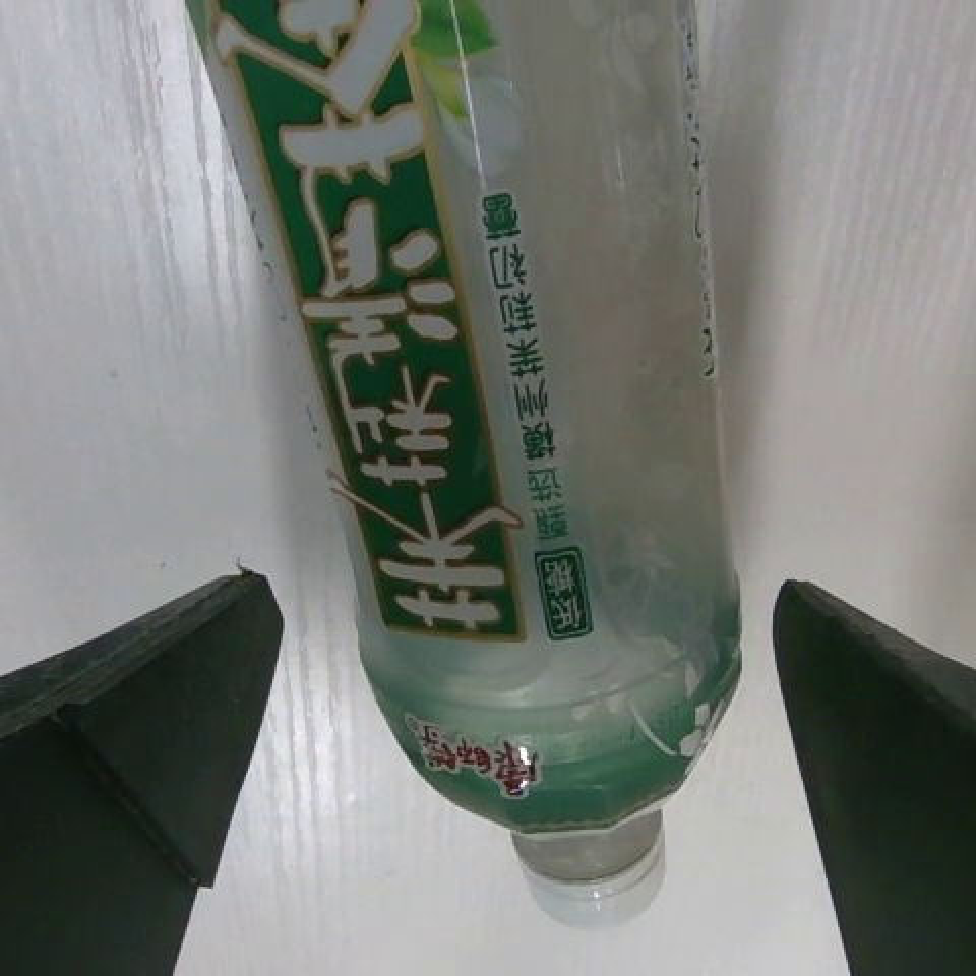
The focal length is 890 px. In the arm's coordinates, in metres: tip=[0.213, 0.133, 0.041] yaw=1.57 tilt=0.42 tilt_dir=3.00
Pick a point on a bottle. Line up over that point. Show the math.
Bottle: at (462, 133)
Spot straight below the gripper: (521, 595)
Error right in the image ≈ -0.005 m
Error up in the image ≈ 0.075 m
Image right, in the arm's axes = (cos(yaw), sin(yaw)) = (cos(1.57), sin(1.57)) = (0.001, 1.000)
Image up, in the arm's axes = (-sin(yaw), cos(yaw)) = (-1.000, 0.001)
Move = error right × image right + error up × image up = -0.005 × (0.001, 1.000) + 0.075 × (-1.000, 0.001) = (-0.075, -0.005) m
New position = tip + move = (0.213, 0.133) + (-0.075, -0.005) = (0.138, 0.128) m
Length of the move = √((-0.075)² + (-0.005)²) = 0.075 m
Lined up already (within 0.02 m)? 0.075 ≥ 0.02, so no
